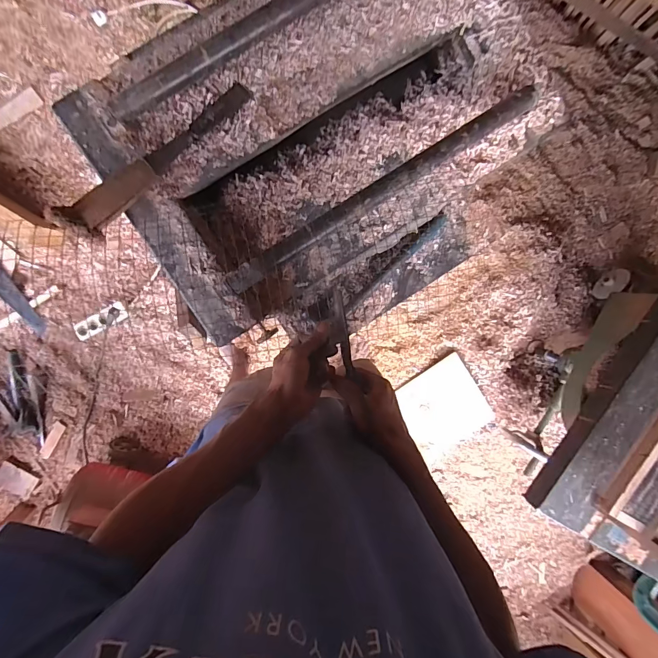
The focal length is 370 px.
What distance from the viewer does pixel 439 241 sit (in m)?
0.743

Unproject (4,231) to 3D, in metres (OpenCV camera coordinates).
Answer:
(-1.041, -0.313, 1.181)

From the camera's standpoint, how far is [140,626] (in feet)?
0.687

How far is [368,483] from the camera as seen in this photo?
0.360 meters

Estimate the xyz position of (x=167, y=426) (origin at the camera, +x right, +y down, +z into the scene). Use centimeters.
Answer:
(-57.3, 34.7, 130.3)

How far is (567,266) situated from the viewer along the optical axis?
137.0 cm

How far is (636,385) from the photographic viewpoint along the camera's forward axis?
0.704m

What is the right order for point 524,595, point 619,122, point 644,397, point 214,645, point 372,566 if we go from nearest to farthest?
point 214,645 < point 372,566 < point 644,397 < point 619,122 < point 524,595

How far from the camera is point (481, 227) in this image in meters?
0.746

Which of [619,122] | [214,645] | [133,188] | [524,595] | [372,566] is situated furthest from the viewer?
[524,595]

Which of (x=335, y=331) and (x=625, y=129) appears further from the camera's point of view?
(x=625, y=129)

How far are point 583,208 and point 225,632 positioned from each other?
1614 millimetres

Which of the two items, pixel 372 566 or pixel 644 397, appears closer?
pixel 372 566

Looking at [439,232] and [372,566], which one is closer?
[372,566]

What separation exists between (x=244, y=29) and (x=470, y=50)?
34.7cm

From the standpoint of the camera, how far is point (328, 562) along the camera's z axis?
10.26 inches

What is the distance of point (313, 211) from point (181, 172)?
20.4cm

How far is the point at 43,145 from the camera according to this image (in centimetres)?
123.4

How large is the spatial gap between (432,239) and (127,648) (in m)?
0.718

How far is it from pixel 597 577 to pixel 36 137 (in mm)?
2780

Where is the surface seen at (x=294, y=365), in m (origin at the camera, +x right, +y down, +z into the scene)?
(-0.042, 0.043, 0.441)

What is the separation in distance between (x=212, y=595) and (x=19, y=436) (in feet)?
5.023

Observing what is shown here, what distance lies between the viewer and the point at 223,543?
271 mm
